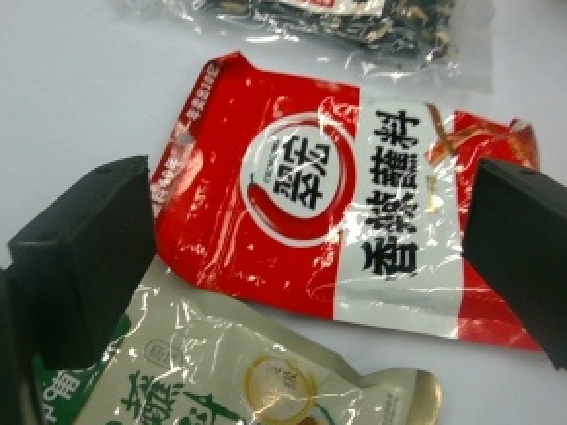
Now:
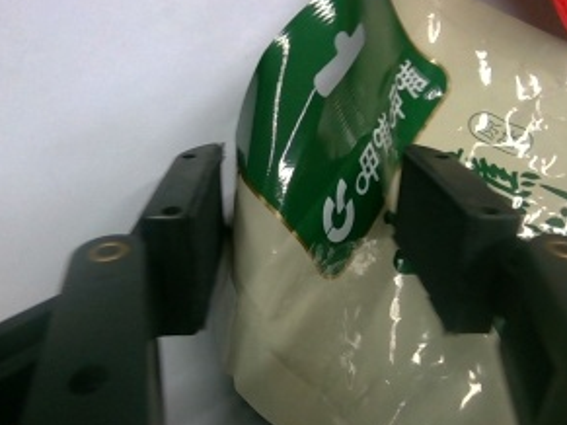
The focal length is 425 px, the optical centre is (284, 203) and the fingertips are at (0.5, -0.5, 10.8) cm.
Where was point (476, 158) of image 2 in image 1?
[148, 377]
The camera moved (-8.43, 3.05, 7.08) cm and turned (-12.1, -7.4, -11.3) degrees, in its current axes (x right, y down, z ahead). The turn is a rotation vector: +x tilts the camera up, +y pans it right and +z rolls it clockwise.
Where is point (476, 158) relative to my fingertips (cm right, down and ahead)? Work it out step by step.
In image 1: (148, 377)
Lens distortion: small
Corrected for the turn = (148, 377) rotated by (12.1, 7.4, 11.3) degrees = (192, 254)
Shift in x = 192 − 476 = -284 px
Pixels from centre = 192 − 284 = -92 px
Depth = (focal length × move right − pixels from centre × move ahead) / shift = (425 × (-8.43) − (-92) × 7.08) / (-284) = (-3582.75 − (-651.36)) / (-284) = -2931.39 / (-284) = 10.3 cm
Right of the camera = (x − centre x) × depth / focal length = (476 − 284) × 10.3 / 425 = 4.7 cm
Down from the camera = (y − centre y) × depth / focal length = (158 − 203) × 10.3 / 425 = -1.1 cm
Offset = (right, down, depth) − fingertips = (4.7, -1.1, 10.3) − (0.5, -0.5, 10.8) = (4.2, -0.6, -0.5) cm
Would closing now pinch that exact spot? maybe
